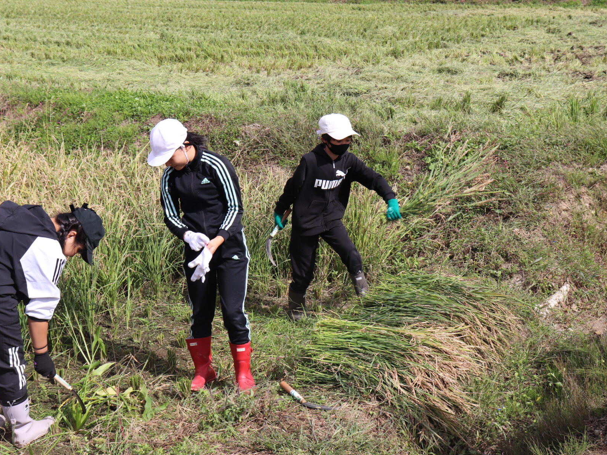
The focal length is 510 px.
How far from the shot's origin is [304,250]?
4.20m

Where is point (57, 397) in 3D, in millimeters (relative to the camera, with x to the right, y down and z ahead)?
(-1621, 1119, 3414)

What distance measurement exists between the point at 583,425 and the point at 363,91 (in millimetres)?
6445

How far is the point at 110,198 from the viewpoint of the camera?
5093 mm

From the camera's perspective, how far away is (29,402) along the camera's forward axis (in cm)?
330

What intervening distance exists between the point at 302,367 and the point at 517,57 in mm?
8755

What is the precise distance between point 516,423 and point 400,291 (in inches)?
49.7

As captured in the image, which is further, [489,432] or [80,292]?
[80,292]

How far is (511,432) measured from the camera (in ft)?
9.94

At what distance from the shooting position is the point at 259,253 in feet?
15.8

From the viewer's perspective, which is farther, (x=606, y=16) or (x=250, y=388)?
(x=606, y=16)

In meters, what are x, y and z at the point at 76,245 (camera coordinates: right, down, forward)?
(-1.24, 0.10, 2.83)

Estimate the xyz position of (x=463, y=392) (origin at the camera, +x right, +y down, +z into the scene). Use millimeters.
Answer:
(997, 1030, 3192)

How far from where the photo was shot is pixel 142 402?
3292 mm

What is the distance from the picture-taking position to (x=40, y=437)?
299cm

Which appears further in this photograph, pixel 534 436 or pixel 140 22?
pixel 140 22

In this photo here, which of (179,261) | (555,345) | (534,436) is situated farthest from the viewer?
(179,261)

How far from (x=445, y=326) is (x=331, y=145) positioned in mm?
1584

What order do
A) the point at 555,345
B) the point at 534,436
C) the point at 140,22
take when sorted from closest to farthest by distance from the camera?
1. the point at 534,436
2. the point at 555,345
3. the point at 140,22

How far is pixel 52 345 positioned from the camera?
3831 millimetres

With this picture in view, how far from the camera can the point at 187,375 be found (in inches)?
145

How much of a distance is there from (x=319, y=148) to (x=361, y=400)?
1900mm

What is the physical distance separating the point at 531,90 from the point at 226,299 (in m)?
6.43
